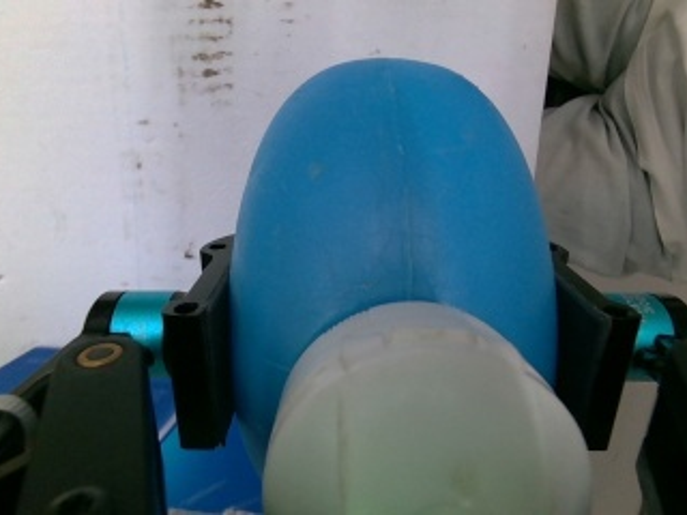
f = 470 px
Question: Say whether the bottle at <387, 247> sits closer to the lens than the point at <147, 219> does. Yes or no?
Answer: Yes

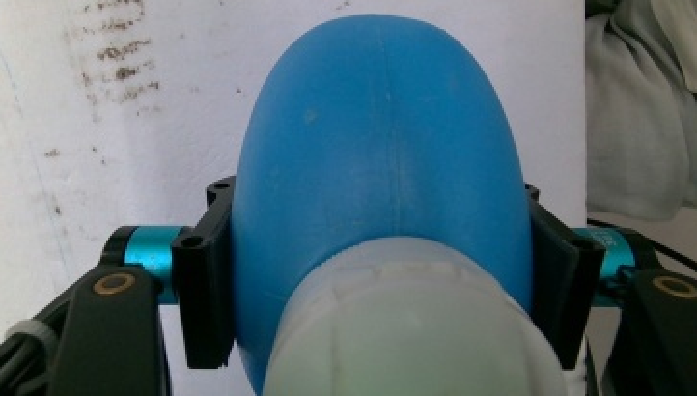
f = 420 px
Question: Say whether the pale cloth at <659, 87> sits closer to the lens than the bottle at <385, 145> does. Yes or no?
Answer: No

